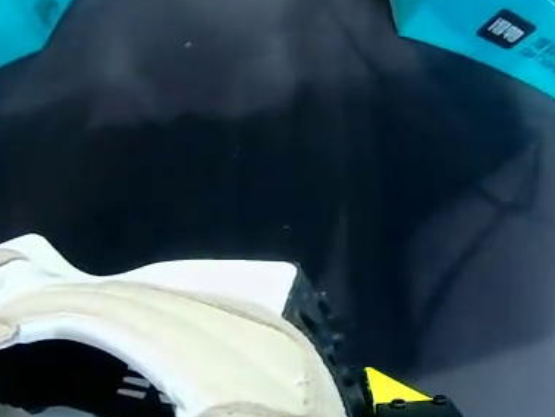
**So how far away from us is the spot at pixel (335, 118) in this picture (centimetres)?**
25.7 cm, roughly.

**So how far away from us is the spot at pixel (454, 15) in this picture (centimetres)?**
23.5 cm, roughly.

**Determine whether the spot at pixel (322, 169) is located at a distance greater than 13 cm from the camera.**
yes

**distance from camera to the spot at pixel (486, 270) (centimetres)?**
Maybe 24.2 cm.

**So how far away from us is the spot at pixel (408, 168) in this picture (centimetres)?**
The depth is 25.4 cm.

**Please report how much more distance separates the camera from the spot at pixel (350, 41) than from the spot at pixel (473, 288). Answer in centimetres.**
The gap is 4.2 cm.

